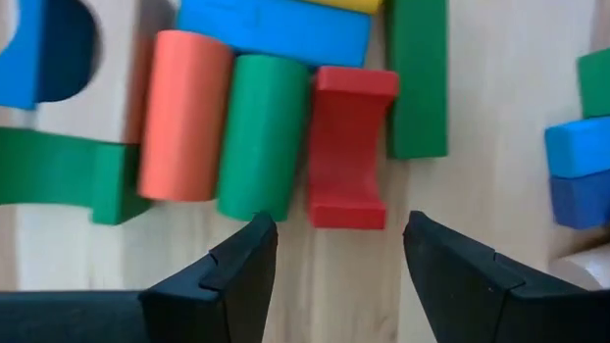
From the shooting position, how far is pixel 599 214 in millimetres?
143

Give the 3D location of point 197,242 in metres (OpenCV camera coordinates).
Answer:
(-0.049, 0.032, 0.145)

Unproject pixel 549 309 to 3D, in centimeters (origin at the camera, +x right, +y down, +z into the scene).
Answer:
(3.7, 2.1, 4.7)

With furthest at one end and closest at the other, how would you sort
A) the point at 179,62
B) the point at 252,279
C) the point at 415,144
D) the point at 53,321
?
the point at 415,144
the point at 179,62
the point at 252,279
the point at 53,321

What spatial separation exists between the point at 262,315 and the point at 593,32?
19.5 centimetres

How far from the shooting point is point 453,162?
151 millimetres

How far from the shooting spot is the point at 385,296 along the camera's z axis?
0.15m

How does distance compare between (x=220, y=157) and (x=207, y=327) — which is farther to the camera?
(x=220, y=157)

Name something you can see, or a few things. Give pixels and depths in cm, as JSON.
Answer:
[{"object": "green bar", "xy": [418, 77], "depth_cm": 13.3}, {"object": "green cylinder", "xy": [258, 131], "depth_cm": 11.5}, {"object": "red block", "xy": [347, 146], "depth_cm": 13.1}, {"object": "long blue bar", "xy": [278, 29], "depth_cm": 12.5}, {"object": "orange-red cylinder", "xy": [184, 111], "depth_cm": 11.1}]

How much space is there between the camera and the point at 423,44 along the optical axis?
0.13 meters

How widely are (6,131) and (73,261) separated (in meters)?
0.06

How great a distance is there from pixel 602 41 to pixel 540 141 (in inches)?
2.19

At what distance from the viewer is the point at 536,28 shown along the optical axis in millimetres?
147

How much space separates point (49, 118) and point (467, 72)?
0.17 metres

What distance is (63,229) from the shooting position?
0.14 metres

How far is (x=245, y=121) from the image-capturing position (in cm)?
11.5

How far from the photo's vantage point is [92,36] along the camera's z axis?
0.405ft

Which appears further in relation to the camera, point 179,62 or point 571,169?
point 571,169
